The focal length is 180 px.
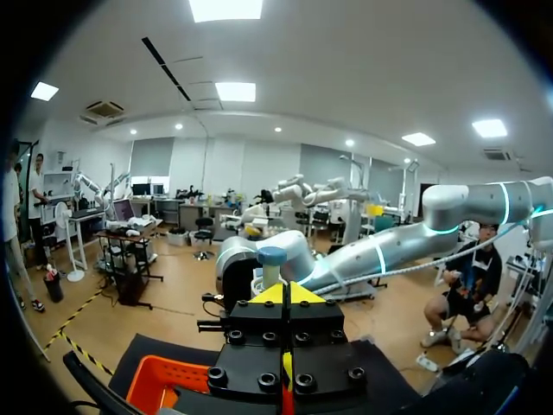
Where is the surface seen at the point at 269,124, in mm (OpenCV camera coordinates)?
(-340, -1970, 3566)

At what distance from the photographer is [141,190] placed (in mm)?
4099

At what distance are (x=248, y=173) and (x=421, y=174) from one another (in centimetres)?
611.2

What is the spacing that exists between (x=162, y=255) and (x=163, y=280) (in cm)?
86.1

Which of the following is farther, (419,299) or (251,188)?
(251,188)

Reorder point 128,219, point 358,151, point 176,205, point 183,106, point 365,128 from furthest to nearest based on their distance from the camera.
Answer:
1. point 358,151
2. point 176,205
3. point 365,128
4. point 183,106
5. point 128,219

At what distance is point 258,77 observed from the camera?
1.92 meters

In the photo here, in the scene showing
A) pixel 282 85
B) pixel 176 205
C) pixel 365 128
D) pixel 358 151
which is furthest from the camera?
pixel 358 151

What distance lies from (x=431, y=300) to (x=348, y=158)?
176.2 centimetres

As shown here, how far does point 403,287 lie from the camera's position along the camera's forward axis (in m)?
2.13

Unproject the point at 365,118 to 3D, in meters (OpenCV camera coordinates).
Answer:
(1.504, -1.830, 2.828)

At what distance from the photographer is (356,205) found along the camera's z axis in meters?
2.19

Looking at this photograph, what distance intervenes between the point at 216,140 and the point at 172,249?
3.08 metres

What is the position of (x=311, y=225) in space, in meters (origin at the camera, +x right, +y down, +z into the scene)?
(0.526, 0.179, 3.635)

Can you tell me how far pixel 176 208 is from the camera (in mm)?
4383

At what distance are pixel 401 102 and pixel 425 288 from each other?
2.82 m

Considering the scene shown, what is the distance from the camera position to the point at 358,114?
276.7 centimetres

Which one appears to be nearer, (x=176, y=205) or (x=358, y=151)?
(x=176, y=205)

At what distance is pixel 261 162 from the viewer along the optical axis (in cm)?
483.5

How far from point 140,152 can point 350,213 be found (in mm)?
5910

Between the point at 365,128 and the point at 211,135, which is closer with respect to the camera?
the point at 365,128

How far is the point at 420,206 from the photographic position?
17.998 feet

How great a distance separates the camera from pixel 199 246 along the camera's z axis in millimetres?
3112
